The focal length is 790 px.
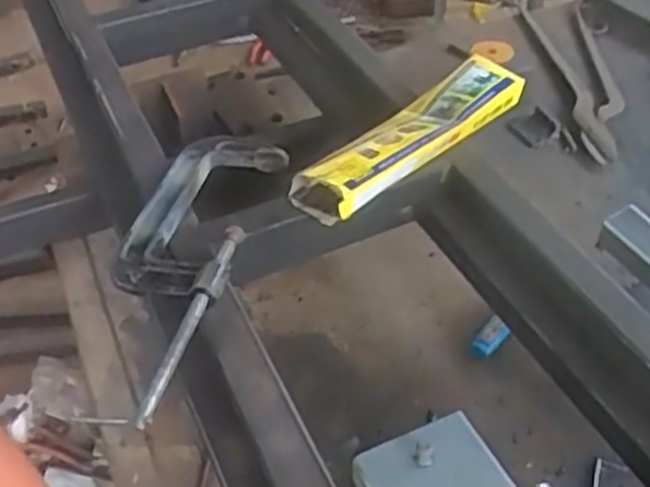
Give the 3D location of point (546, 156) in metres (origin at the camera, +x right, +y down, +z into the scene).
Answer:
(0.311, -0.122, 1.095)

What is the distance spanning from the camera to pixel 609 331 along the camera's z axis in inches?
26.54

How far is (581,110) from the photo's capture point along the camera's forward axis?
3.750ft

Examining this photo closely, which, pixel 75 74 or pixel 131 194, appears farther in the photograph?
pixel 75 74

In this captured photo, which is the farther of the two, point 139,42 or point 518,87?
point 139,42

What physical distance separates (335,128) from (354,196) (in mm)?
332

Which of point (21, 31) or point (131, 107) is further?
point (21, 31)

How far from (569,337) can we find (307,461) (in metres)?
0.273

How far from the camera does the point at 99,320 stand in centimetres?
89.1

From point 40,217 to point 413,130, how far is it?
478mm

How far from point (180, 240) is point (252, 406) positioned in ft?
0.746

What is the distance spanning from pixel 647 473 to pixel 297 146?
25.52 inches

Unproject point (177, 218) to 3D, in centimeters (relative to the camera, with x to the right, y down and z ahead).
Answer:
(-14.3, -2.4, 76.5)

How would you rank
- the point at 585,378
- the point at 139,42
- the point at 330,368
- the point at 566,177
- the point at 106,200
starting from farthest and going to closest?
1. the point at 139,42
2. the point at 566,177
3. the point at 106,200
4. the point at 330,368
5. the point at 585,378

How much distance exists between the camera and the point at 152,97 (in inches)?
43.64

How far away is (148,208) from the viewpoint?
79.9cm

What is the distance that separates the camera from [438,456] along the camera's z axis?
544mm

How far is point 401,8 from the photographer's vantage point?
2.728m

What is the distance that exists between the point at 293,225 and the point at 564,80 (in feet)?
2.254

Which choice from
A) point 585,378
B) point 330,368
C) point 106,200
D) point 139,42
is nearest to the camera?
point 585,378

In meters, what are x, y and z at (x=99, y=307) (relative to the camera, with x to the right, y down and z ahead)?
(-0.257, 0.073, 0.903)

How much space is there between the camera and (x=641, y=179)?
103.5 cm

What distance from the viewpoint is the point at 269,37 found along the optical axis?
3.871 feet
